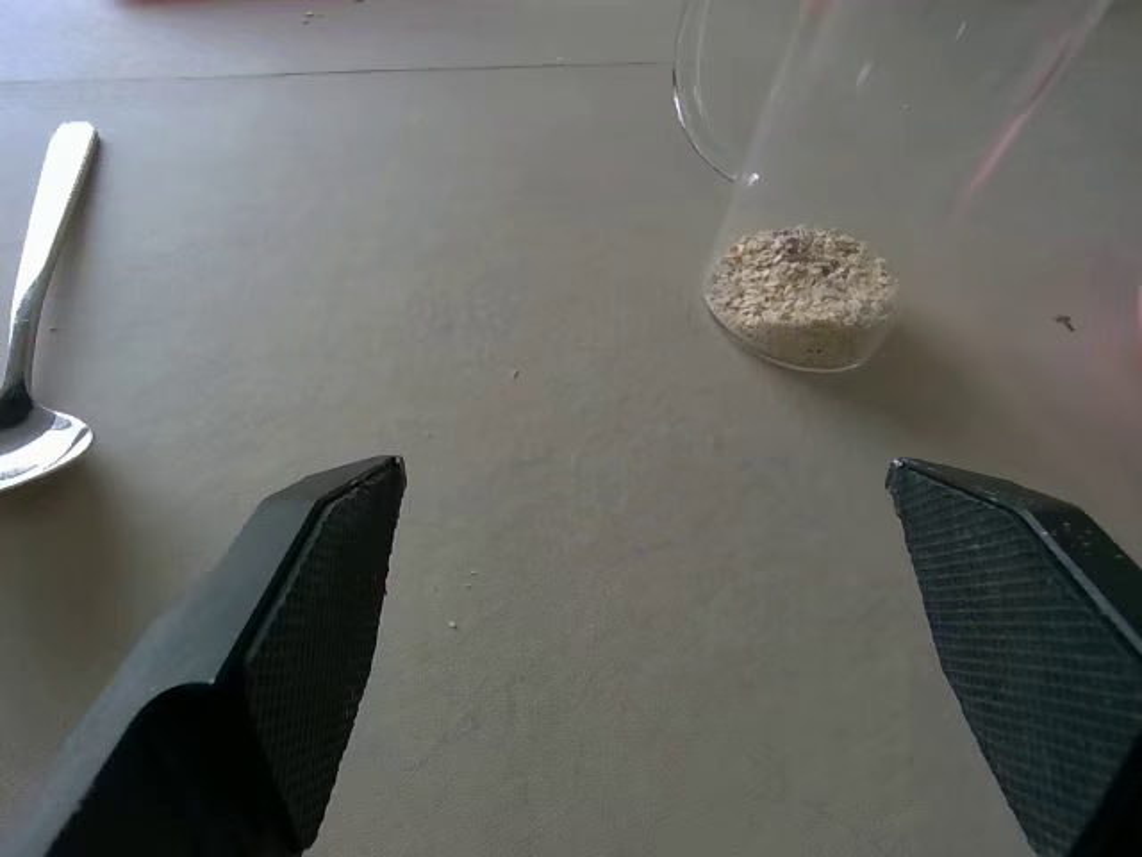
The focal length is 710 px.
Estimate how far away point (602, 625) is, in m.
0.15
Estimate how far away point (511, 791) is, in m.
0.13
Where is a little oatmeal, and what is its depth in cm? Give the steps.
Location: (798, 291)
Edges: (709, 273), (891, 318)
Size in pixels = sqrt((891 - 709)^2 + (318 - 273)^2) = 187 px
True size ≈ 5.9 cm
Distance from the camera = focal length * true size / size in pixels = 710 * 5.9 / 187 = 22.4 cm
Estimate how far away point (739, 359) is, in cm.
20.9
